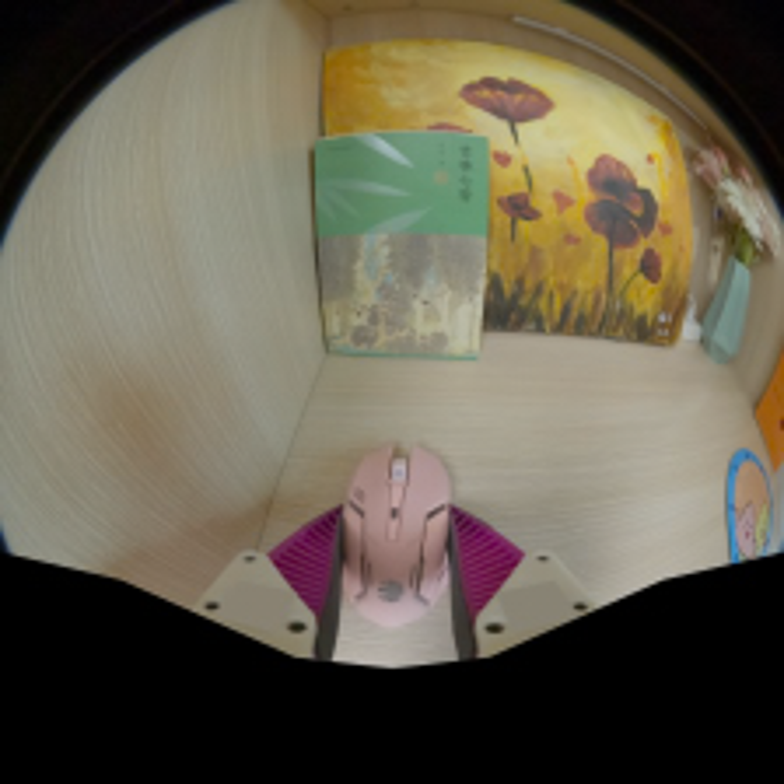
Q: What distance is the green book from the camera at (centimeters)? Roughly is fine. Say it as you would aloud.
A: twenty-five centimetres
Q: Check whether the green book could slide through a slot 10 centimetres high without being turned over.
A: no
